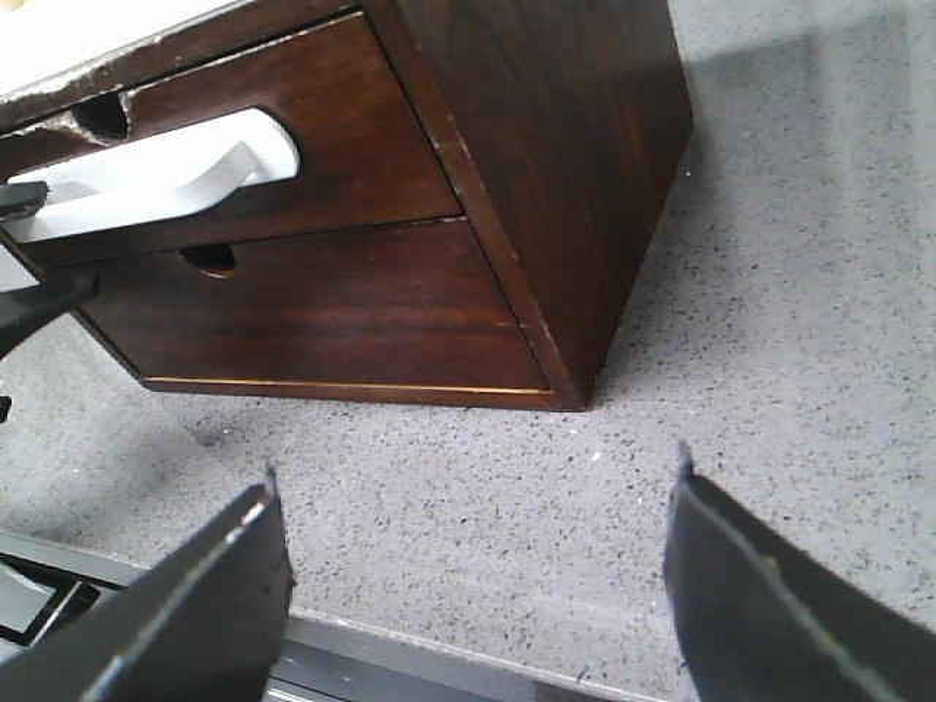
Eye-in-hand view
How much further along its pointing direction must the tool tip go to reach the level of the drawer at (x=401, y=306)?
0.217 m in the pointing direction.
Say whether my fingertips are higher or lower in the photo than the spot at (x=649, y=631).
In the photo, the fingertips appear higher than the spot at (x=649, y=631).
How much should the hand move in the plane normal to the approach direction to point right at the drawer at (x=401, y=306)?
Move 0.031 m left and 0.033 m down.
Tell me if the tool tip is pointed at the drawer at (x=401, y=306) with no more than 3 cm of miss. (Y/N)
N
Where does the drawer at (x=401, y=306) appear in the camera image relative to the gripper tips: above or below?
The drawer at (x=401, y=306) appears above the gripper tips in the camera image.
